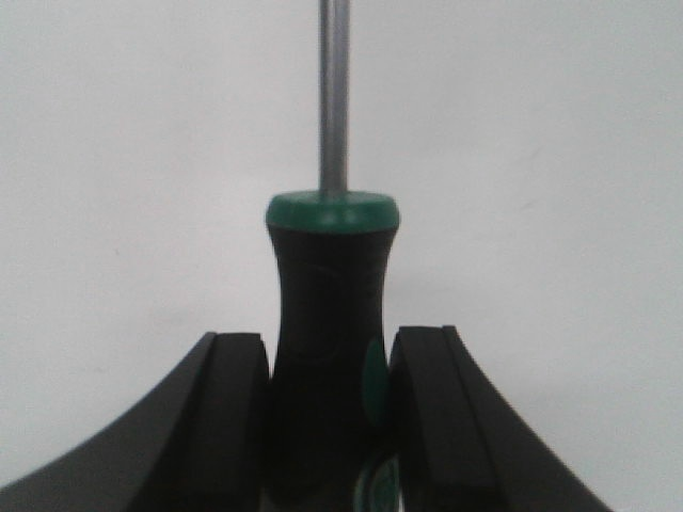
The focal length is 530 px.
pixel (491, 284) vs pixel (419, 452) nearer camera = pixel (419, 452)
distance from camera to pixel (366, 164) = 22.4 centimetres
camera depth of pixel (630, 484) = 22.7 centimetres
